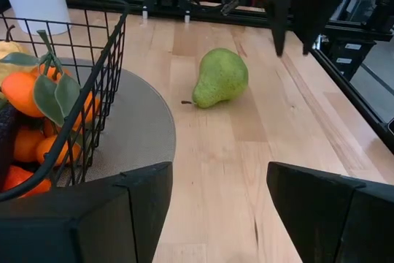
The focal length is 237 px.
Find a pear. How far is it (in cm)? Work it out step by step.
Location: (219, 78)
Endpoints: (207, 108), (233, 52)
Size in the image = √((233 - 207)² + (108 - 52)²) = 62 px
Actual size ≈ 9.3 cm
Distance from the camera = focal length · actual size / size in the image = 237 · 9.3 / 62 = 35.6 cm
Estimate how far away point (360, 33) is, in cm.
62.3
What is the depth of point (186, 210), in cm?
23.0
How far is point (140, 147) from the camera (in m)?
0.288
